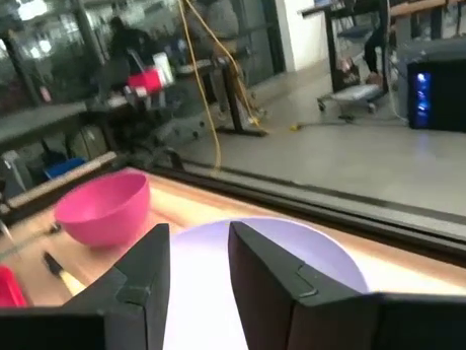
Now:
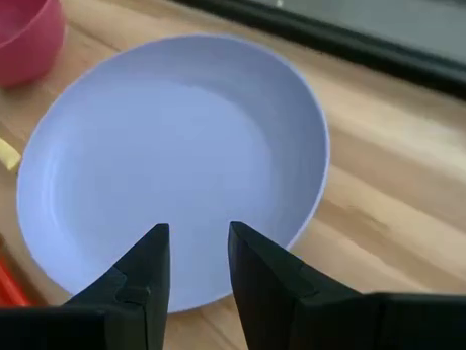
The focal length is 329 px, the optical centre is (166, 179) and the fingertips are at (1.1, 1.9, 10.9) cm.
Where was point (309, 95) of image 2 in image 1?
[346, 255]
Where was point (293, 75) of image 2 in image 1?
[331, 243]
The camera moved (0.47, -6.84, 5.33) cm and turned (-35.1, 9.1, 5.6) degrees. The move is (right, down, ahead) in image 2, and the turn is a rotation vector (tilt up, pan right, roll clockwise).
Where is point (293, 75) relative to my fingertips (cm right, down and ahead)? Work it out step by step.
Same point in image 1: (331, 243)
Lens distortion: small
Corrected for the turn = (331, 243) rotated by (35.1, -9.1, -5.6) degrees = (275, 19)
Shift in y = 19 - 75 = -56 px
Pixels from centre = 19 - 179 = -160 px
Depth = (focal length × move down - pixels from centre × move ahead) / shift = (329 × (-6.84) - (-160) × 5.33) / (-56) = (-2250.36 - (-852.8)) / (-56) = -1397.56 / (-56) = 25.0 cm
Right of the camera = (x - centre x) × depth / focal length = (293 - 166) × 25.0 / 329 = 9.7 cm
Down from the camera = (y - centre y) × depth / focal length = (75 - 179) × 25.0 / 329 = -7.9 cm
Offset = (right, down, depth) - fingertips = (9.7, -7.9, 25.0) - (1.1, 1.9, 10.9) = (8.6, -9.8, 14.1) cm
Is that point where the fingertips would close? no
